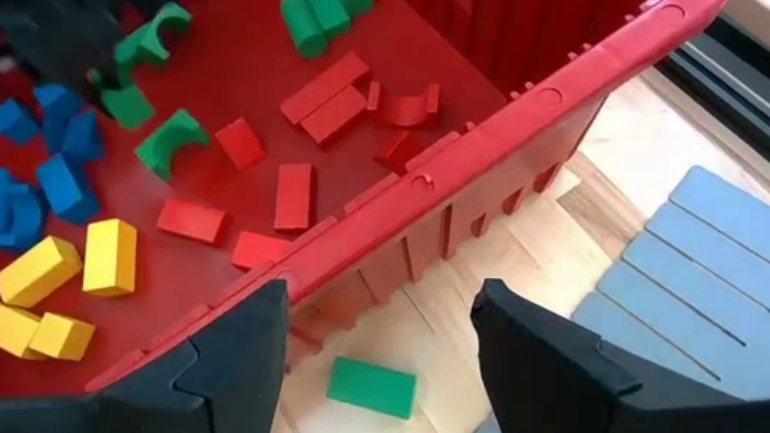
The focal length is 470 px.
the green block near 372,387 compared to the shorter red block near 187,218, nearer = green block
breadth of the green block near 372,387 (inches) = 1.2
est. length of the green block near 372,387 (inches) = 2.5
